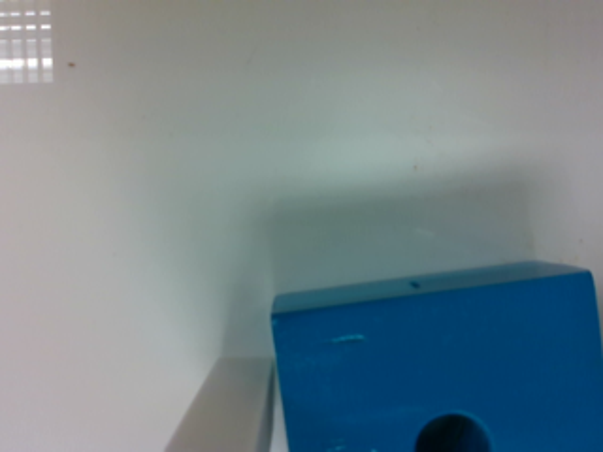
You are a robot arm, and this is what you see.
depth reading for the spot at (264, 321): 15.0 centimeters
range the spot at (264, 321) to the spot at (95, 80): 7.5 centimeters
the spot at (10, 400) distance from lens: 14.9 centimeters
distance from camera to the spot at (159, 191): 14.8 centimeters
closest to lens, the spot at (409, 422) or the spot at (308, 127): The spot at (409, 422)
